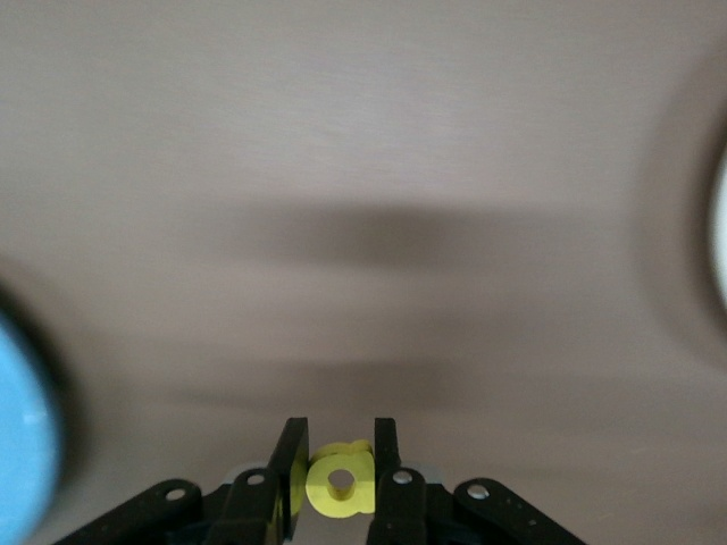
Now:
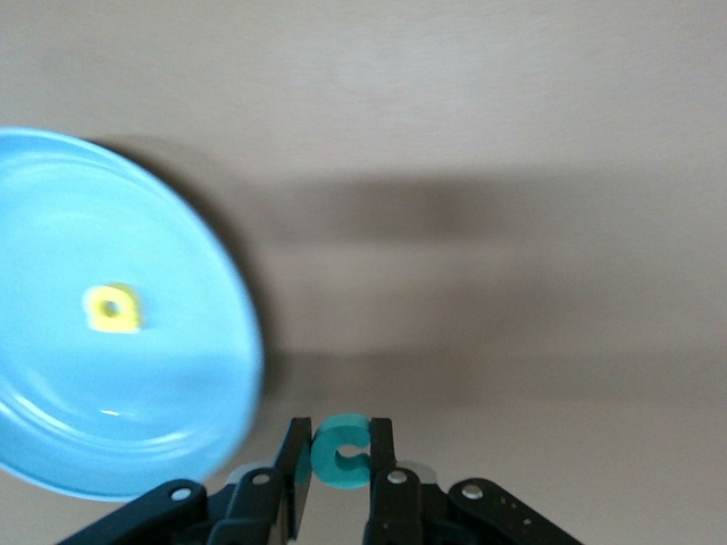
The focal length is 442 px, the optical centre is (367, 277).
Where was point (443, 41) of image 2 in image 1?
[223, 212]
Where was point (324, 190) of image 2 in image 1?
[122, 312]
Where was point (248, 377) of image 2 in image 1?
[31, 470]
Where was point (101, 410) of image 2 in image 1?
out of view
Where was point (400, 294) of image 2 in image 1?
[184, 405]
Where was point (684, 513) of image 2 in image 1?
out of view
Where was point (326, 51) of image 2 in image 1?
[128, 205]
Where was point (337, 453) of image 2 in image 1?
moved
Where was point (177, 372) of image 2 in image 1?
out of view
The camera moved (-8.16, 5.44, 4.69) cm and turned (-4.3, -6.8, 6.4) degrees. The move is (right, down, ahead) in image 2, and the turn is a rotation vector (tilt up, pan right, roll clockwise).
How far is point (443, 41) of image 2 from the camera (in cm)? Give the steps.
Match in image 1: (223, 212)
Lens distortion: small
With the camera's turn undone = (223, 212) rotated by (4.3, 6.8, -6.4) degrees = (270, 194)
Shift in x = 270 - 443 = -173 px
Pixels from centre = 270 - 367 = -97 px
Depth = (focal length · move right - pixels from centre · move ahead) / shift = (442 · (-8.16) - (-97) · 4.69) / (-173) = (-3606.72 - (-454.93)) / (-173) = -3151.79 / (-173) = 18.2 cm
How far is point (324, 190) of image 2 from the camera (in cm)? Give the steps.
Match in image 1: (122, 312)
Lens distortion: small
With the camera's turn undone = (122, 312) rotated by (4.3, 6.8, -6.4) degrees = (191, 300)
Shift in x = 191 - 324 = -133 px
Pixels from centre = 191 - 367 = -176 px
Depth = (focal length · move right - pixels from centre · move ahead) / shift = (442 · (-8.16) - (-176) · 4.69) / (-133) = (-3606.72 - (-825.44)) / (-133) = -2781.28 / (-133) = 20.9 cm
